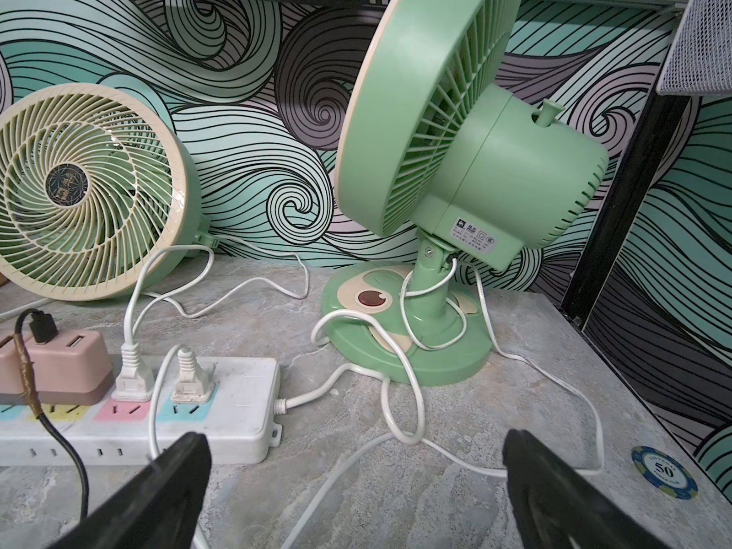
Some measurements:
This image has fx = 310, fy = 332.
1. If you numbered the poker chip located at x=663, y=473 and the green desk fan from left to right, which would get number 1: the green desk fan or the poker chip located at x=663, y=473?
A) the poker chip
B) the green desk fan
B)
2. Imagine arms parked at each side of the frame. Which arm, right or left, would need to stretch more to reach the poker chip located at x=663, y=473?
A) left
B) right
A)
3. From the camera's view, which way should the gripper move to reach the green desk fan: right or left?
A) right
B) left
A)
